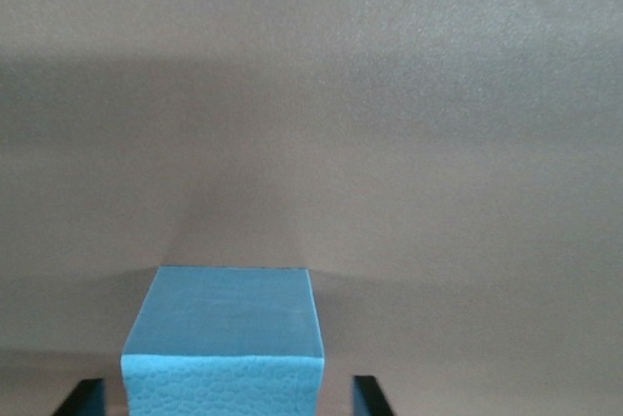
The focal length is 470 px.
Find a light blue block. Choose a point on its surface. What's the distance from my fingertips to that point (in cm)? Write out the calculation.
Where the fingertips would meet: at (229, 389), depth ≈ 16.4 cm
Light blue block: at (223, 355), depth ≈ 13.1 cm
Forward = object depth − fingertip depth = 13.1 − 16.4 = -3.3 cm
Right of the fingertips ≈ 0.1 cm
Down from the fingertips ≈ -2.1 cm
Distance = √(forward² + right² + down²) = √((-3.3)² + 0.1² + (-2.1)²) = 3.9 cm
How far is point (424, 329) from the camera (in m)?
0.198
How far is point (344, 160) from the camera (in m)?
0.176
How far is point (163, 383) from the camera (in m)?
0.133
